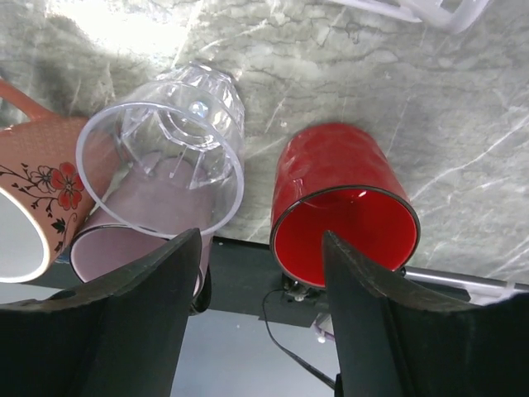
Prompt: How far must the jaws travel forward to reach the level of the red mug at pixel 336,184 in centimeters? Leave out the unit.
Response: 3.3

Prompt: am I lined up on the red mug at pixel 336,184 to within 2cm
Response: no

